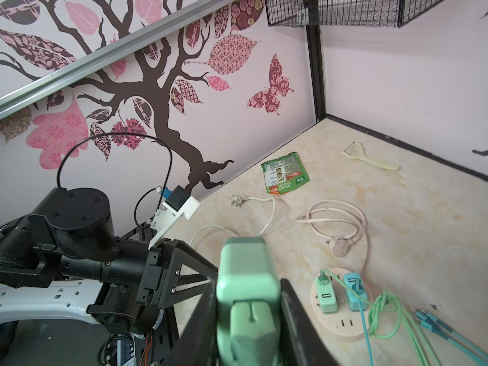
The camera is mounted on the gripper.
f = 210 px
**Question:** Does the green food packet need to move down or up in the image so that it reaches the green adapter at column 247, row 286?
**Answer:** down

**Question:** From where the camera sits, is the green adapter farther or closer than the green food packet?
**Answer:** closer

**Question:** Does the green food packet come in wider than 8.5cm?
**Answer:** Yes.

